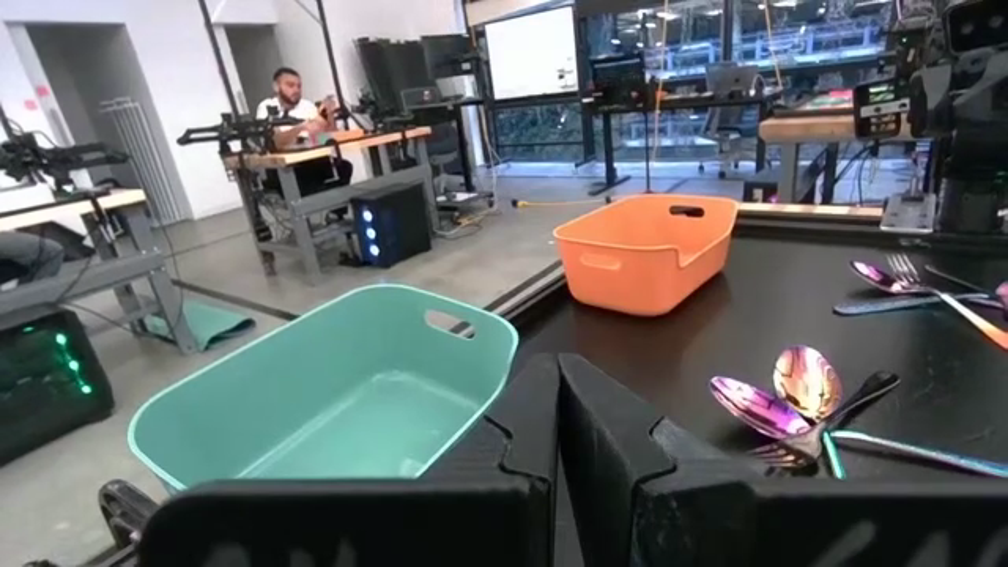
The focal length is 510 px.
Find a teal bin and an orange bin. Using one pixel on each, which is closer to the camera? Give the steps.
Teal bin: at (352, 394), depth ≈ 39.8 cm
Orange bin: at (627, 265), depth ≈ 49.1 cm
Comparison: 39.8 < 49.1
Closer to the camera: teal bin
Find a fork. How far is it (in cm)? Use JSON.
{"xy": [901, 265], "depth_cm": 55.0}
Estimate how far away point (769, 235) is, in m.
0.69
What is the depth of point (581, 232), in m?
0.59
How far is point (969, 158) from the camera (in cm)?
54.9
